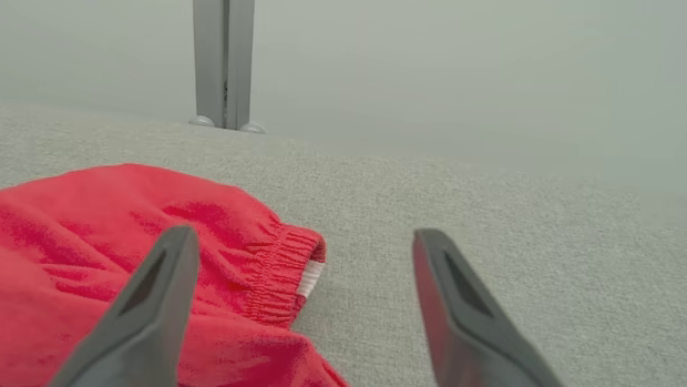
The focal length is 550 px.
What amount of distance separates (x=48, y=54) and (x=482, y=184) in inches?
23.97

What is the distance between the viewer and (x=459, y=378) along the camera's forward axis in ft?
0.277

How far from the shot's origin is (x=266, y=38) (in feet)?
2.270

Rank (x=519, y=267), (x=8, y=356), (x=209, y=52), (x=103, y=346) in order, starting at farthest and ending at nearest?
(x=209, y=52) → (x=519, y=267) → (x=8, y=356) → (x=103, y=346)

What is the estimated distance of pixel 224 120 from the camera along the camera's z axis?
753 mm

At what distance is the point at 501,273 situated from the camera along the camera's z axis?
316 millimetres

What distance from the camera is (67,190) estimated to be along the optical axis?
0.256m

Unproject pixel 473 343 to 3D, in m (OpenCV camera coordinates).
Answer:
(0.019, 0.022, 0.082)

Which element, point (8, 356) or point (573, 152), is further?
point (573, 152)

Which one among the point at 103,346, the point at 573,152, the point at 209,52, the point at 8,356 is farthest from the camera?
the point at 573,152

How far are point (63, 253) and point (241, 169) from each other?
0.572ft

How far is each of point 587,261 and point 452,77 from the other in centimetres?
41.4

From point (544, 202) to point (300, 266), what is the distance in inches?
9.08

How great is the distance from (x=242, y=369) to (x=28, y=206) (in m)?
0.137

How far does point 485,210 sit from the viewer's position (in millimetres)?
376

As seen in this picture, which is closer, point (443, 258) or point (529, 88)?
point (443, 258)

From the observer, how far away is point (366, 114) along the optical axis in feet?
2.431

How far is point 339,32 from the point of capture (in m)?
0.685

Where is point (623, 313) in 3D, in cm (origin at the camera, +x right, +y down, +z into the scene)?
(14.8, 6.4, 30.5)

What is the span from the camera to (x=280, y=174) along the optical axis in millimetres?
377

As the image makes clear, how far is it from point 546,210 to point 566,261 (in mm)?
60

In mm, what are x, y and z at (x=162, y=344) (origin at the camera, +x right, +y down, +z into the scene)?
(-28, 24, 82)
